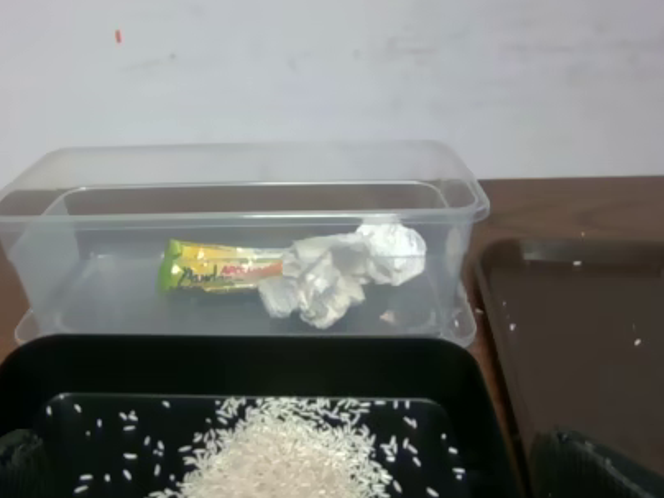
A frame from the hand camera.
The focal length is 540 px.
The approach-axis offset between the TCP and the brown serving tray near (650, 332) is 24.1cm.
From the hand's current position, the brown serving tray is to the right.
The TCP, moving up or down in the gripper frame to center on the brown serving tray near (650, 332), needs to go 13.1cm down.
